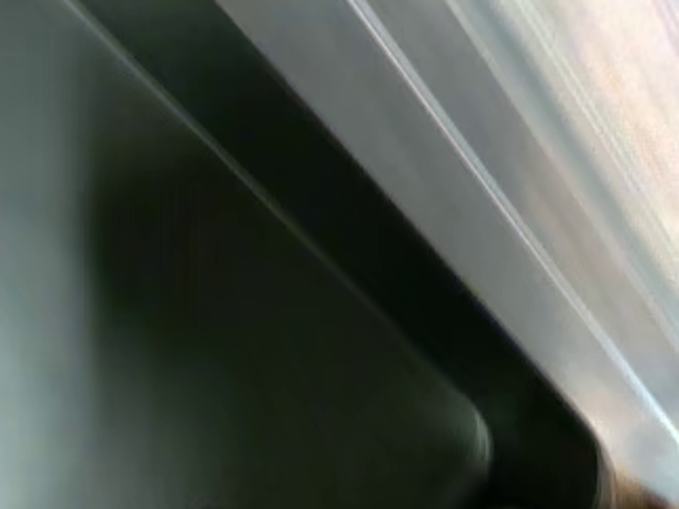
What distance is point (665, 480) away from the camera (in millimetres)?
220

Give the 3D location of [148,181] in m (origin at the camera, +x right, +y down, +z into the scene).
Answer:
(-0.044, -0.017, 0.161)

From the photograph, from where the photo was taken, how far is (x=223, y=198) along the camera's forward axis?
169 millimetres

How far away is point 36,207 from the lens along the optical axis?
0.499 ft

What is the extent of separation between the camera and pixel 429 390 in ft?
0.65

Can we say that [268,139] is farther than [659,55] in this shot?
No

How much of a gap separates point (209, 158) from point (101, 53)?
0.03 meters

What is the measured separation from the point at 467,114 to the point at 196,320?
0.10 m

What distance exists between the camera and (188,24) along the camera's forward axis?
0.15 meters

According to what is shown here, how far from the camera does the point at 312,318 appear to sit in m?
0.18

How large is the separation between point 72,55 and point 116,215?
3.5 centimetres

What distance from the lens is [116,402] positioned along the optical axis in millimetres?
162

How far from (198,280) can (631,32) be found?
155 millimetres

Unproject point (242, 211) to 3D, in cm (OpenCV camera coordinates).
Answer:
(-2.4, -1.0, 17.1)

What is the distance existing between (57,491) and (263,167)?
91 millimetres

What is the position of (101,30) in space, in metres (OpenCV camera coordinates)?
(-0.052, -0.049, 0.155)

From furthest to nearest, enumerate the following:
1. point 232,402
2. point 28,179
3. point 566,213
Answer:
point 566,213
point 232,402
point 28,179

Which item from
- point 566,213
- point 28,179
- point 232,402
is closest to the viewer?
point 28,179

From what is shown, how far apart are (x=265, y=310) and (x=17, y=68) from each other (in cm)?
7.8

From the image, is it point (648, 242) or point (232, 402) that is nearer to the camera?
point (232, 402)

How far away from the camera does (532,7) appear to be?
20.1 cm

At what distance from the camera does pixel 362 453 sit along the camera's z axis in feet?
0.63

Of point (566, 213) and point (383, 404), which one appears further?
point (566, 213)
